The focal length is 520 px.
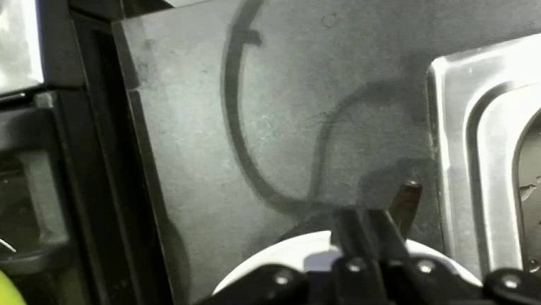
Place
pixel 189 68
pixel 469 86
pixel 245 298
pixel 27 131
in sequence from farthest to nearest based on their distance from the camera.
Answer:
1. pixel 189 68
2. pixel 469 86
3. pixel 27 131
4. pixel 245 298

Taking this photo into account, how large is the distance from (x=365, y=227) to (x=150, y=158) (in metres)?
0.21

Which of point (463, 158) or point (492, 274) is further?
point (463, 158)

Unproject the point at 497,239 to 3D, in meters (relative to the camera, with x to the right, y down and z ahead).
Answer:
(0.135, 0.052, 0.305)

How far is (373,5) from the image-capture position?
0.31 m

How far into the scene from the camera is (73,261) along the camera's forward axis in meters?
0.25

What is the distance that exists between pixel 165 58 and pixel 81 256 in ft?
0.43

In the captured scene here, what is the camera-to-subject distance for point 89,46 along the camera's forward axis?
31.0cm

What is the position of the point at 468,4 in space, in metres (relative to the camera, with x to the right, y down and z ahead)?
(0.113, -0.084, 0.302)

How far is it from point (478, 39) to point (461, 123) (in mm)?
49

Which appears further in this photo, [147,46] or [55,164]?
[147,46]

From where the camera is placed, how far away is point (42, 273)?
245 mm

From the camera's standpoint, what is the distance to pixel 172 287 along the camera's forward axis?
335 mm

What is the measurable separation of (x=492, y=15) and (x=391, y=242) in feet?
0.69

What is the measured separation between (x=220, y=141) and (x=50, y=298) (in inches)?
5.22

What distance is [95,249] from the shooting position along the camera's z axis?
0.868 ft

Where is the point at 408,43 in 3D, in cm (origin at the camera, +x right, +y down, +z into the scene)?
(8.1, -6.3, 30.7)

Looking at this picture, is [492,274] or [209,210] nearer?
[492,274]

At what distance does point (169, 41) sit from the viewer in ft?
1.06

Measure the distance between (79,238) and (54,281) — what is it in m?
0.02

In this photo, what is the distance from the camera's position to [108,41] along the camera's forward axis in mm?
336

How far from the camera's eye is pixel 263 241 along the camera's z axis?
327mm

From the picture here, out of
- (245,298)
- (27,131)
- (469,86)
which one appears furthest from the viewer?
(469,86)
